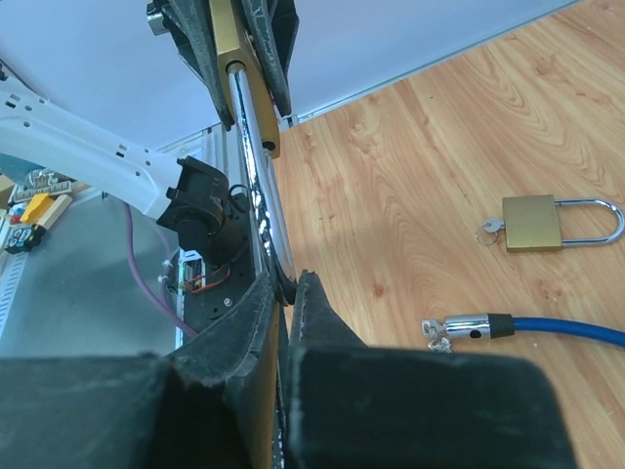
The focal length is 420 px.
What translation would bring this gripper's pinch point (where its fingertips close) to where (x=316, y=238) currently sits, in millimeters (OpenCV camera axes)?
(16, -11, 404)

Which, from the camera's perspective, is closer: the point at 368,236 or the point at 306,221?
the point at 368,236

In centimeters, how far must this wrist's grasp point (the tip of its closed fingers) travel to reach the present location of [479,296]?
34.5

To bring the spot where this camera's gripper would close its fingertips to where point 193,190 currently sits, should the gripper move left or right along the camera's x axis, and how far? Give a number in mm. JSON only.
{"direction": "left", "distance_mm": 125}

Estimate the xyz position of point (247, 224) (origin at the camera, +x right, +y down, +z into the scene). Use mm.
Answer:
(-94, -15, 602)

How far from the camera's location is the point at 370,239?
52.2cm

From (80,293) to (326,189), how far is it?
0.425 m

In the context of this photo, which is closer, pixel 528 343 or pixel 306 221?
pixel 528 343

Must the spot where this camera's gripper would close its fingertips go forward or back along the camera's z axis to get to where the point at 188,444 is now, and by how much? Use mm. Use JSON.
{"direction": "back", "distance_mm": 105}

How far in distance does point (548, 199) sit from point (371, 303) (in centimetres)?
22.0

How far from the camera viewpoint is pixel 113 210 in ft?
2.458

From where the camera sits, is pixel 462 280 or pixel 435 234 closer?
pixel 462 280

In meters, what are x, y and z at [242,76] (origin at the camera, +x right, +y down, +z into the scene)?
(-0.024, -0.055, 0.145)

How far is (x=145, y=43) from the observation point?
2.136 ft

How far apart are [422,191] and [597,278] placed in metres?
0.210

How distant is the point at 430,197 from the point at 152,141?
538 millimetres

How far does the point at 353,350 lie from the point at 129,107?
802mm

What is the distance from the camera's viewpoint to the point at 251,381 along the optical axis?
0.066m

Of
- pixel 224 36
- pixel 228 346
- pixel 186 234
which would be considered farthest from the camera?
pixel 186 234

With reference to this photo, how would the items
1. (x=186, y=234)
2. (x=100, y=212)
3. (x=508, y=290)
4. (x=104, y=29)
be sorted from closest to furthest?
(x=508, y=290)
(x=186, y=234)
(x=104, y=29)
(x=100, y=212)

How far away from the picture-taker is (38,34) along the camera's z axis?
2.006 feet

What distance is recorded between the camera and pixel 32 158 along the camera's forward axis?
1.332ft

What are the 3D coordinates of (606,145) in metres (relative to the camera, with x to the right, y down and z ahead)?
(0.336, -0.102, 0.484)

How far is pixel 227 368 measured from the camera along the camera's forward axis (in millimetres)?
69

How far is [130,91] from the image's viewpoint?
0.706m

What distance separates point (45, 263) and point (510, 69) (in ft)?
2.706

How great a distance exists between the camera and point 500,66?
0.613 metres
